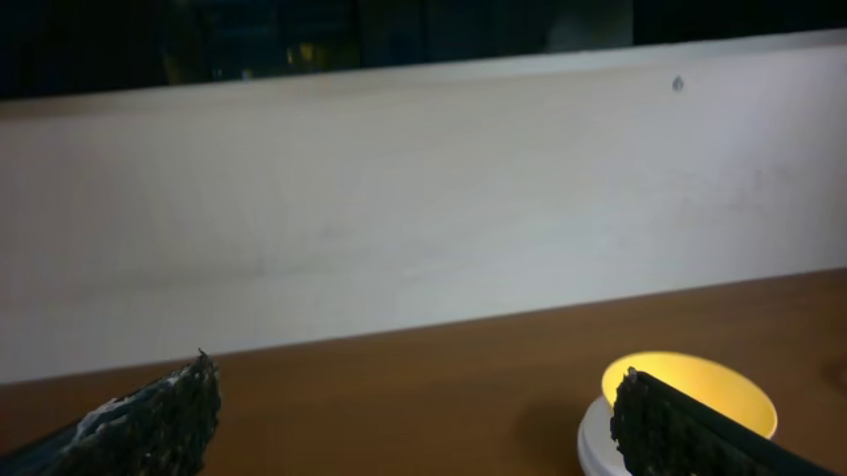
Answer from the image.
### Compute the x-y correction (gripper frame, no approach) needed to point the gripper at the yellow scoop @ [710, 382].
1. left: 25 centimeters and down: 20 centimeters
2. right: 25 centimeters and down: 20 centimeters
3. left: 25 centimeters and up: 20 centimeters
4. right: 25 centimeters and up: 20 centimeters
2

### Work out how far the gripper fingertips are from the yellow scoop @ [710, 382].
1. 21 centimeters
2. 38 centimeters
2

